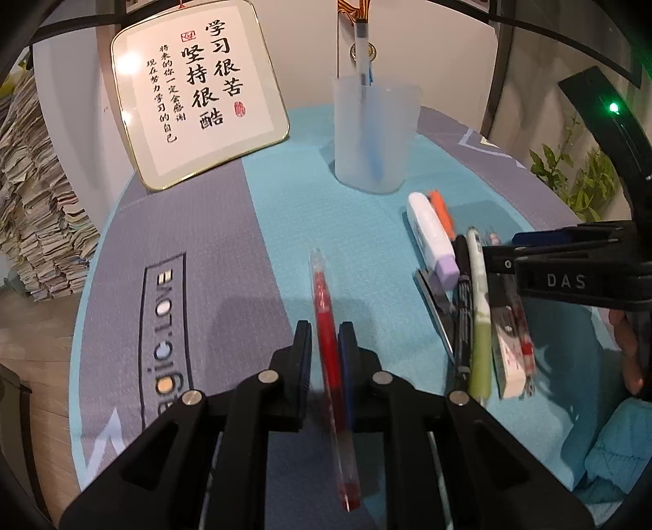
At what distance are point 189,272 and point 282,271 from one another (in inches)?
2.74

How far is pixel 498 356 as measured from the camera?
0.110 meters

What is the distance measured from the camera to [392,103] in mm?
148

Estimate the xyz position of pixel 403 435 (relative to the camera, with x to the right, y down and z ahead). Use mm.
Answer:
(20, 45, 53)

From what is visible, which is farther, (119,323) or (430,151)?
(430,151)

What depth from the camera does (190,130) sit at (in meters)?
0.220

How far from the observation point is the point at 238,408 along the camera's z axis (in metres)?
0.061

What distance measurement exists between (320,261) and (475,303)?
10.2 cm

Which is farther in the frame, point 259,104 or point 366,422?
point 259,104

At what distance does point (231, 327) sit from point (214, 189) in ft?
0.508

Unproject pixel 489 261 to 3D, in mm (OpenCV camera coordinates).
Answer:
(106, -3, 139)

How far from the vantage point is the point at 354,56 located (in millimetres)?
443

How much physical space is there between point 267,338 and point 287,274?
45 millimetres

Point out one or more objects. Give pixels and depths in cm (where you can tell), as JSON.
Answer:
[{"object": "black pen", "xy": [462, 306], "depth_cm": 13.0}, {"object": "frosted pen cup", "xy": [375, 139], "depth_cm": 17.4}, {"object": "clear red pen", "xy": [322, 293]}, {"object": "framed calligraphy plaque", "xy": [195, 94], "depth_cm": 20.6}]

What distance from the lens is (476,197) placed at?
0.218 meters

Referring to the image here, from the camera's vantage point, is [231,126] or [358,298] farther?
[231,126]

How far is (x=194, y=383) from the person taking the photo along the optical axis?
0.360 ft

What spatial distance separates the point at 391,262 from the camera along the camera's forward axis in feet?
0.539
